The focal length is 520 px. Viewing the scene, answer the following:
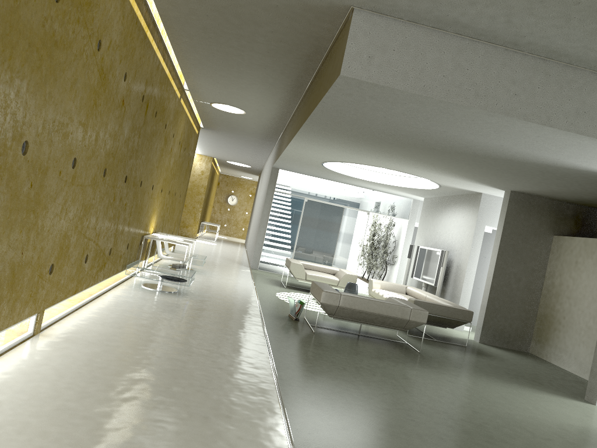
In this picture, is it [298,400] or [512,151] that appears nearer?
[298,400]

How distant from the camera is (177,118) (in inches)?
366

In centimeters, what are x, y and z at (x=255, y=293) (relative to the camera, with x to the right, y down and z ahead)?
(-77, 123, 923)

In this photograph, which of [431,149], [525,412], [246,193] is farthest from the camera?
[246,193]

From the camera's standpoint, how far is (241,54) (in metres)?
6.54

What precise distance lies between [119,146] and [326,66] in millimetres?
2437

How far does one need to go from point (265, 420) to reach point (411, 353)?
12.4 ft

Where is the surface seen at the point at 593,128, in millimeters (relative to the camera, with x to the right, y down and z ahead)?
(2754, -895, 4822)

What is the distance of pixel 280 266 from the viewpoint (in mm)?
13579

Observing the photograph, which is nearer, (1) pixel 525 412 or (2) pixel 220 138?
(1) pixel 525 412

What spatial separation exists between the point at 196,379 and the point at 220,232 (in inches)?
967

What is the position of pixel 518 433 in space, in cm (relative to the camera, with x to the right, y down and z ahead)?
(185, 176, 435)

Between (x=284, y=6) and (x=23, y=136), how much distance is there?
2.69 meters

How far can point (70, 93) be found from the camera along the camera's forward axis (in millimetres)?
3883

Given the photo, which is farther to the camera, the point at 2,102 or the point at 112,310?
the point at 112,310

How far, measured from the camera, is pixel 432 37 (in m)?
4.62

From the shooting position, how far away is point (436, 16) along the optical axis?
14.3 ft

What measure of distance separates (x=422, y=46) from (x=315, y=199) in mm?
9053

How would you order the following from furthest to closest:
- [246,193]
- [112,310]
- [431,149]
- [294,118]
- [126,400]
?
[246,193], [294,118], [431,149], [112,310], [126,400]

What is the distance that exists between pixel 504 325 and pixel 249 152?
9.85 meters

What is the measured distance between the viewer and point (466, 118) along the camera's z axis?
16.6 feet

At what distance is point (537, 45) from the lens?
452 cm

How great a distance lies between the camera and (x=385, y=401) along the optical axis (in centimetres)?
446
